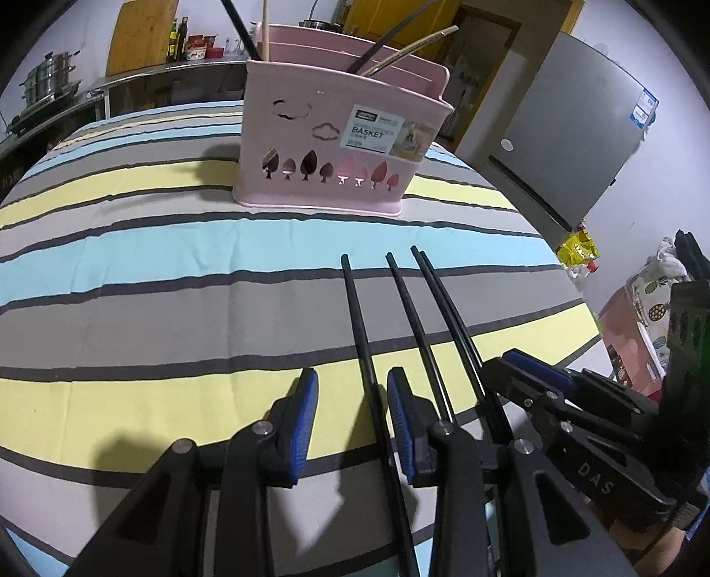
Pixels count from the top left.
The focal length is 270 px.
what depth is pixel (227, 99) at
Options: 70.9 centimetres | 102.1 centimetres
102.1 centimetres

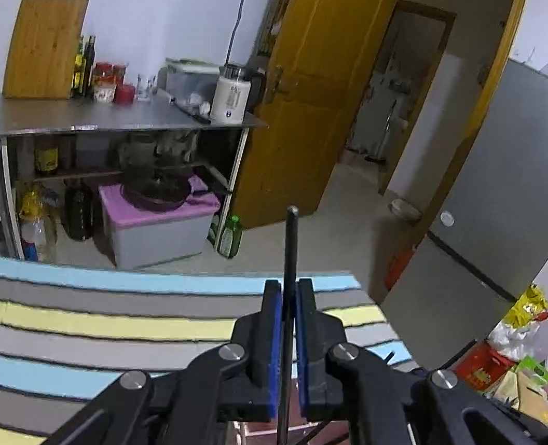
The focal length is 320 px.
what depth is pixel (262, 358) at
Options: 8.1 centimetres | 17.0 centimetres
8.1 centimetres

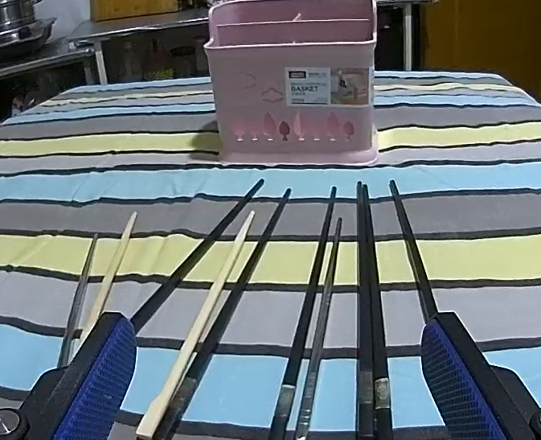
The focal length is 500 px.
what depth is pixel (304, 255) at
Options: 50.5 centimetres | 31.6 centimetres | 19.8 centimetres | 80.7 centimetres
31.6 centimetres

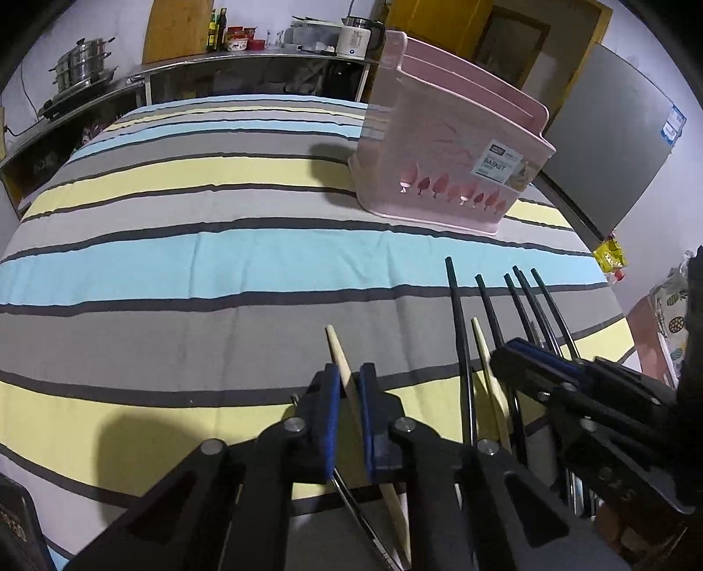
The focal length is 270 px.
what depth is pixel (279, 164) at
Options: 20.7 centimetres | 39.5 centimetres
20.7 centimetres

